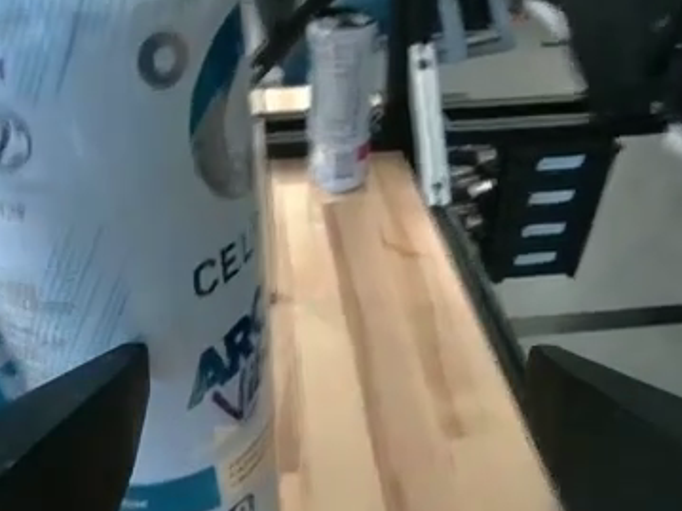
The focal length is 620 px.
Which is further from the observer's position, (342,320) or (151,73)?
(342,320)

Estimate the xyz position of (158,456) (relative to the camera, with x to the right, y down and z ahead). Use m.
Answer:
(-0.039, 0.043, 0.128)

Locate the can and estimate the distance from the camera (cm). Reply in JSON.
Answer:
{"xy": [57, 206], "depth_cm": 9.1}

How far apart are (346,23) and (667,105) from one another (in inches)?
14.89

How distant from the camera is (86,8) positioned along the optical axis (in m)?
0.08

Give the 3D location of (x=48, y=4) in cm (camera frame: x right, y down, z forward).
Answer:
(-3.7, -3.2, 7.6)

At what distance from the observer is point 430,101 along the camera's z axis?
0.59 m

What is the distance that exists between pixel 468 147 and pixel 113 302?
24.51 inches

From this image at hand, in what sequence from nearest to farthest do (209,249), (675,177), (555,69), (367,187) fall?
(209,249) → (367,187) → (675,177) → (555,69)

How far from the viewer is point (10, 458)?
6.1 cm

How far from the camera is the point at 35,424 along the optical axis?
69mm

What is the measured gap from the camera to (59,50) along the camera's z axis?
7.8cm

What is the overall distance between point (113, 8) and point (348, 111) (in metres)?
0.48

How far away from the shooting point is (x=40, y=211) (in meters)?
0.09

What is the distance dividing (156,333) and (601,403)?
7.3 cm

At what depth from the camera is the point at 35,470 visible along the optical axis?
0.210 ft

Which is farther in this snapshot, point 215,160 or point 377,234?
point 377,234

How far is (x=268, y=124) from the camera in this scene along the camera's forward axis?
0.68 meters
